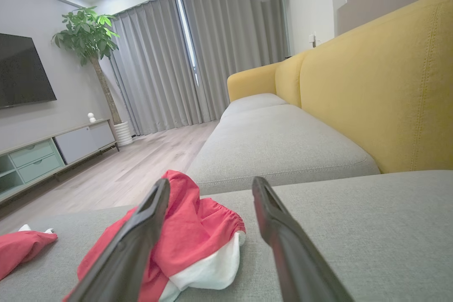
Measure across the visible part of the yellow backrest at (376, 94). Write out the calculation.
True span ≈ 39.9 cm
Edge pixels: (376, 19), (376, 161)
Span in the image = 161 - 19 = 142 px
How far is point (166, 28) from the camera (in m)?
3.243
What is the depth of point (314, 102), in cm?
108.9
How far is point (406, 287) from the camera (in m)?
0.181
